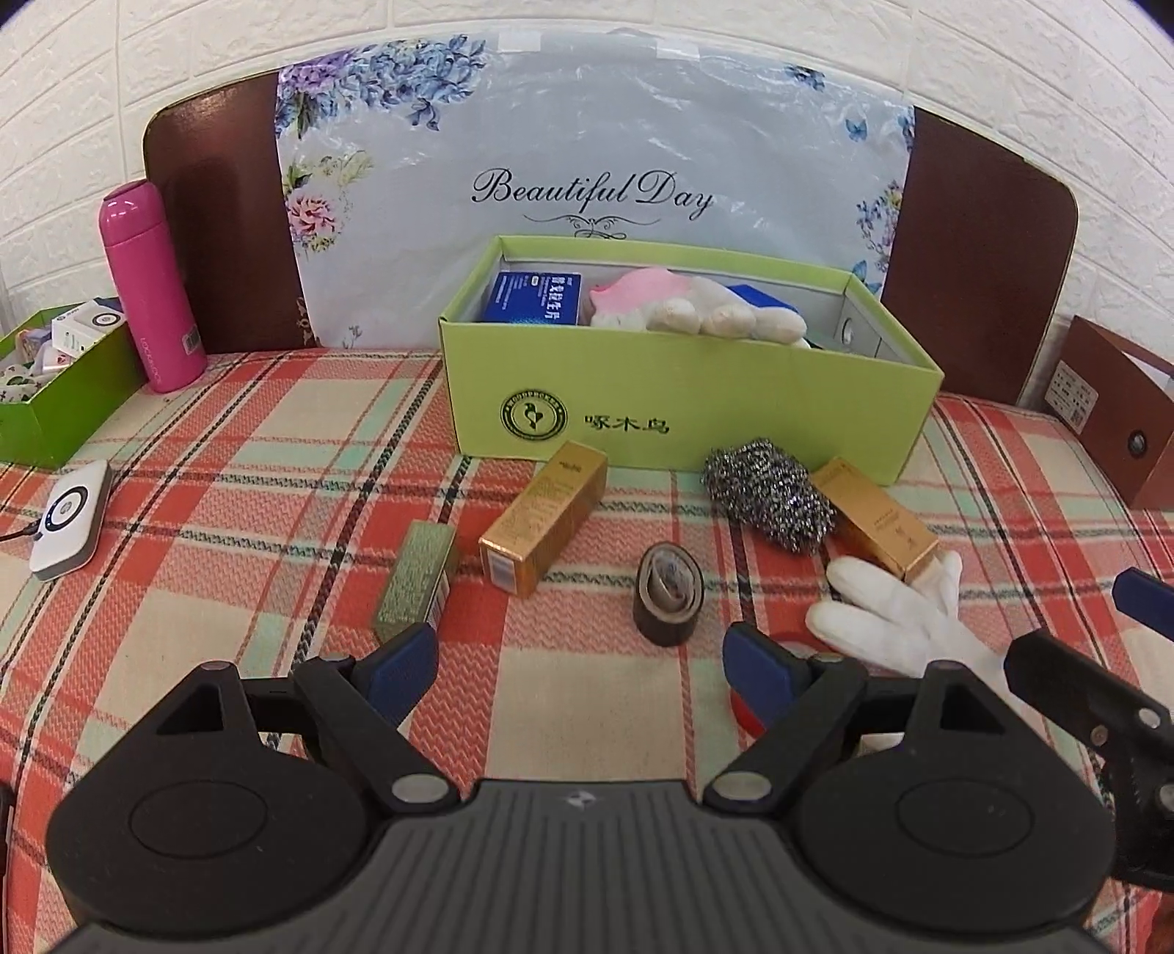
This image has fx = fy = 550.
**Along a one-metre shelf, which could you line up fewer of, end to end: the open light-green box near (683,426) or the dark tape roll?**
the open light-green box

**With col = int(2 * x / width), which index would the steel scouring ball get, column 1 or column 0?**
column 1

